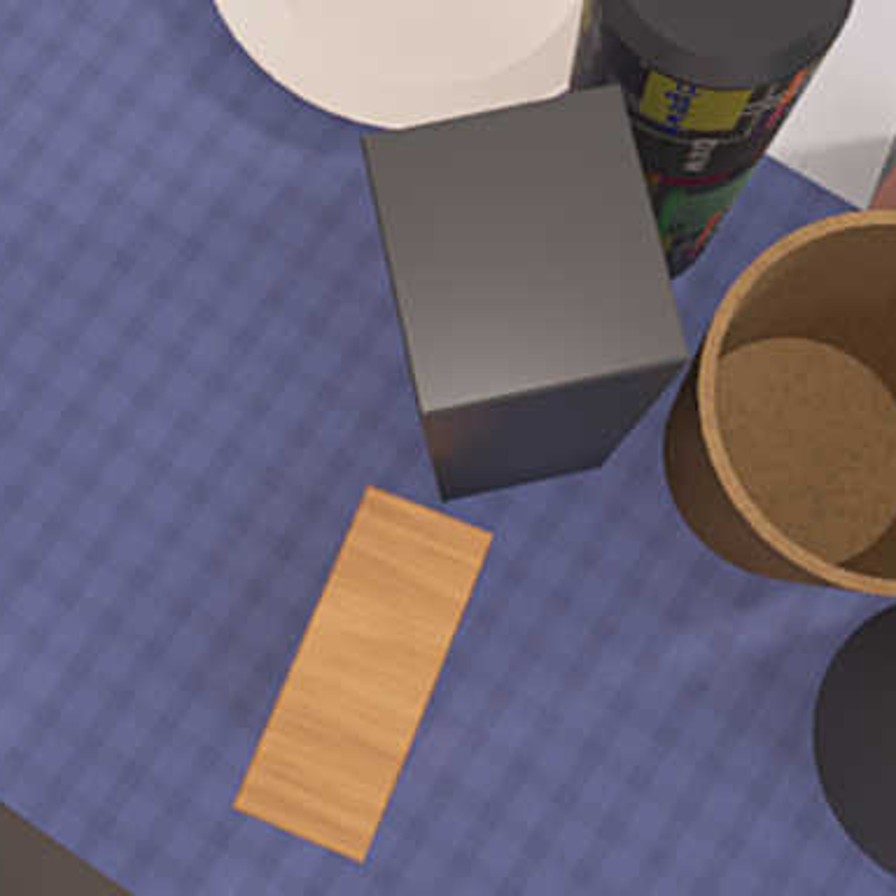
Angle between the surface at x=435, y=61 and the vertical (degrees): 90
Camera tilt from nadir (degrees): 9
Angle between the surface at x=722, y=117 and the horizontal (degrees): 90
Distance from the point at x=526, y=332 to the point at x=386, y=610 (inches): 4
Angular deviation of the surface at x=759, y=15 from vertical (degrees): 90
